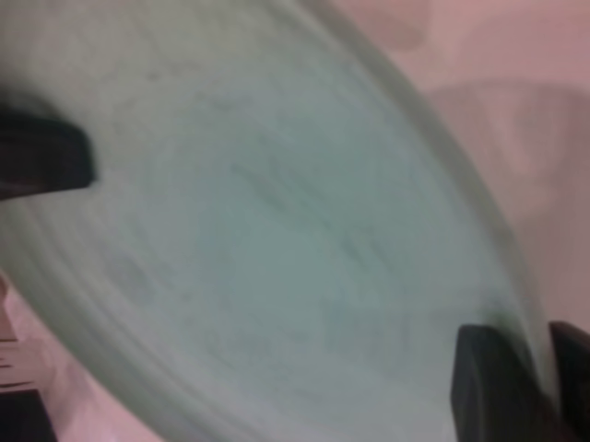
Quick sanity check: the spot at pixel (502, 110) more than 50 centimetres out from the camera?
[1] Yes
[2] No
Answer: 2
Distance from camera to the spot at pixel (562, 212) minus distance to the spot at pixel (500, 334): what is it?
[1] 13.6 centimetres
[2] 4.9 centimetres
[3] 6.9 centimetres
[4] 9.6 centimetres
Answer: 4
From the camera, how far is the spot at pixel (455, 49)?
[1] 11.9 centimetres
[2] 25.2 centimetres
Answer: 2
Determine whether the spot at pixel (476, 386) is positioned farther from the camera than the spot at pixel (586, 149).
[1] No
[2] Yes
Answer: 1
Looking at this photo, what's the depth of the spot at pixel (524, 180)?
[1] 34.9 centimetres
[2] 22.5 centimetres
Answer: 2
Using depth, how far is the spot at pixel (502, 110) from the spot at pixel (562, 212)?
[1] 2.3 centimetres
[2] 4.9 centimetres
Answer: 2
